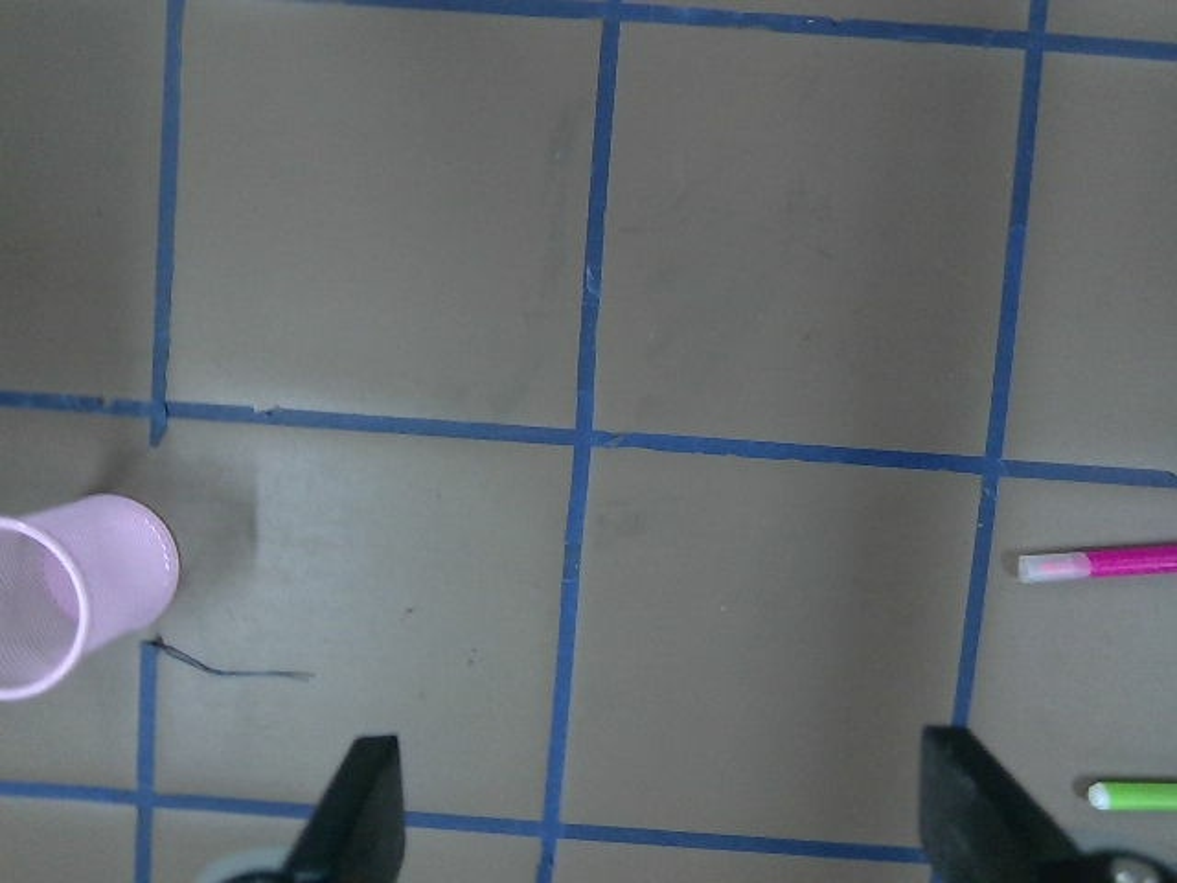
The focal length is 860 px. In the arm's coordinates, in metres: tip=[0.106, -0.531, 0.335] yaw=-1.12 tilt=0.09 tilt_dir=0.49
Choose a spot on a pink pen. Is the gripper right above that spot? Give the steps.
Pink pen: at (1102, 561)
Where the gripper would land: (617, 528)
Gap right in the image ≈ 0.278 m
Gap up in the image ≈ -0.026 m
Image right, in the arm's axes = (cos(yaw), sin(yaw)) = (cos(-1.12), sin(-1.12)) = (0.436, -0.900)
Image up, in the arm's axes = (-sin(yaw), cos(yaw)) = (0.900, 0.436)
Move = gap right * image right + gap up * image up = 0.278 * (0.436, -0.900) + (-0.026) * (0.900, 0.436) = (0.098, -0.262) m
New position = tip + move = (0.106, -0.531) + (0.098, -0.262) = (0.204, -0.793) m
Distance to move = sqrt(0.098^2 + (-0.262)^2) = 0.280 m
Lined up (within 0.02 m)? 0.280 >= 0.02, so no
